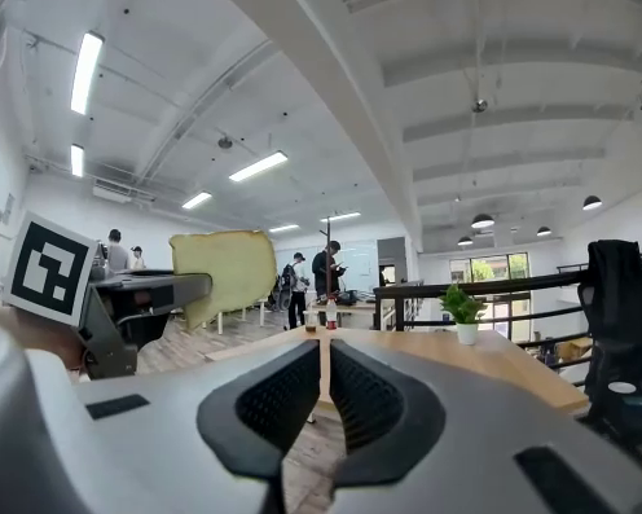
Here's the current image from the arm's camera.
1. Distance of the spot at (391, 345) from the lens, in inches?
34.9 inches from the camera.
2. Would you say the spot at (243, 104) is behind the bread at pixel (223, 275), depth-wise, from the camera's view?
Yes
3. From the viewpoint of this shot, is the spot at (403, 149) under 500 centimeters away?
Yes
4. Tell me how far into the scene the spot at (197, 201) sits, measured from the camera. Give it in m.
3.955 meters, roughly.
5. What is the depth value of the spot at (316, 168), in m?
The camera is 4.355 meters from the spot at (316, 168).
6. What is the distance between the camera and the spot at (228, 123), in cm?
I'd estimate 274.8 centimeters.
